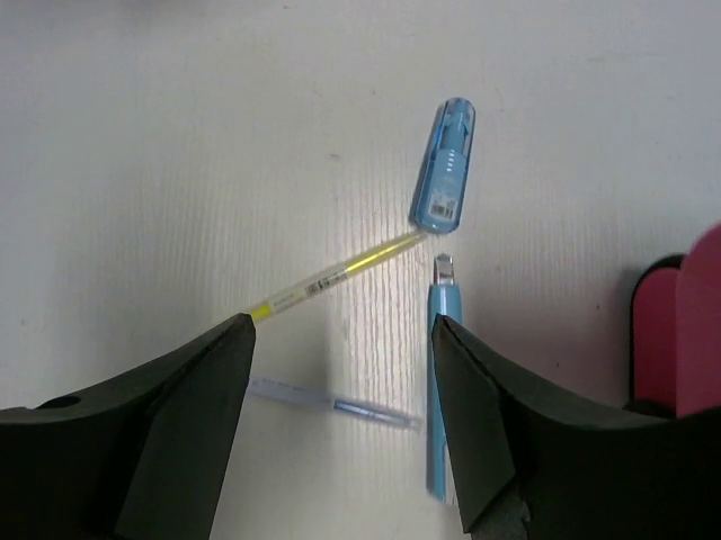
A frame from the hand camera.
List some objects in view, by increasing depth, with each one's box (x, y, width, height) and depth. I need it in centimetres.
1. clear plastic tube: [247, 376, 174, 55], 24.3 cm
2. blue utility knife: [411, 98, 64, 136], 25.8 cm
3. blue utility knife: [427, 253, 35, 252], 26.0 cm

